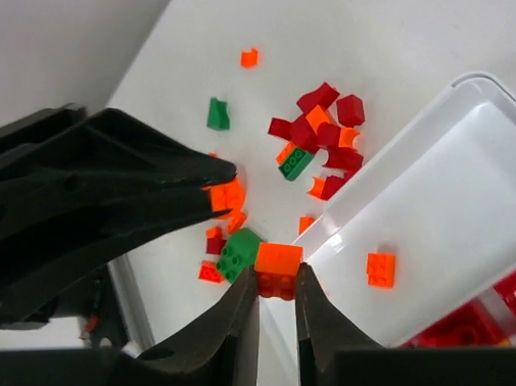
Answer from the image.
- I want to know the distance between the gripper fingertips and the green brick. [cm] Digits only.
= 23.0
